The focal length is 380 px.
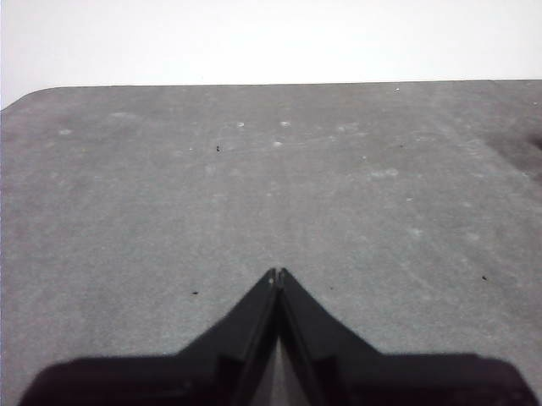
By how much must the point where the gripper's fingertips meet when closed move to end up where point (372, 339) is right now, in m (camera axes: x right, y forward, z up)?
(0.060, 0.112, -0.060)

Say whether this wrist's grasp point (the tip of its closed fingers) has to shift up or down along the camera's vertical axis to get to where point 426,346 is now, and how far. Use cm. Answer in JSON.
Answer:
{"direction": "down", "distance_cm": 6.2}

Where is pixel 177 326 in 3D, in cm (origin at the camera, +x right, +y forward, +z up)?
(-6.5, 25.2, -8.0)

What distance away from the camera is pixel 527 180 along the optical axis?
416 millimetres

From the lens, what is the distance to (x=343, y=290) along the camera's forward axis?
0.917 feet

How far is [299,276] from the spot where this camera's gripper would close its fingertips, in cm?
16.2

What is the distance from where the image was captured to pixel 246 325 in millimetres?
91

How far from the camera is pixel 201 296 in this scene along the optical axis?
274 mm

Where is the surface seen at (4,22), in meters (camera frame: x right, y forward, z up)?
(-0.435, 0.610, 0.290)

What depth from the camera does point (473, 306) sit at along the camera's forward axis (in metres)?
0.27

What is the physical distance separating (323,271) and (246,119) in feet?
1.07

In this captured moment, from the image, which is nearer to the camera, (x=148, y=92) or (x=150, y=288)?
(x=150, y=288)

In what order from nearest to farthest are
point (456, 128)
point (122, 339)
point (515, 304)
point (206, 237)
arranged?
point (122, 339) → point (515, 304) → point (206, 237) → point (456, 128)

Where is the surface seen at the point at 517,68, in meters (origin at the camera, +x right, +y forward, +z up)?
(0.452, 0.728, 0.255)

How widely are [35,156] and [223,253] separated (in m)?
0.30

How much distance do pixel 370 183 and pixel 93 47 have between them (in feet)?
1.72

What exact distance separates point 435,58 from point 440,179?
15.32 inches

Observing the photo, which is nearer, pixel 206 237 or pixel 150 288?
pixel 150 288

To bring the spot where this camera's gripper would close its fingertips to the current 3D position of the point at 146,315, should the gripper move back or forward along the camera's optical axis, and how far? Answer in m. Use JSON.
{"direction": "forward", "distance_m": 0.128}

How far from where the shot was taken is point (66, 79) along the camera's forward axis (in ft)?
2.19

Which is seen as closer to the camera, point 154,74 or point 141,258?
point 141,258

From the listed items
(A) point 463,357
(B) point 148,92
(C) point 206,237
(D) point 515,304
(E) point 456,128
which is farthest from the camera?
(B) point 148,92

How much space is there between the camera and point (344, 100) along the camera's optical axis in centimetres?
63.0

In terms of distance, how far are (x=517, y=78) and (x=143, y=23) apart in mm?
686

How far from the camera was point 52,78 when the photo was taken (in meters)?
0.66

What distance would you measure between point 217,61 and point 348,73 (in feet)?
0.78

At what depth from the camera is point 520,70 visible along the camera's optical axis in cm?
73.1
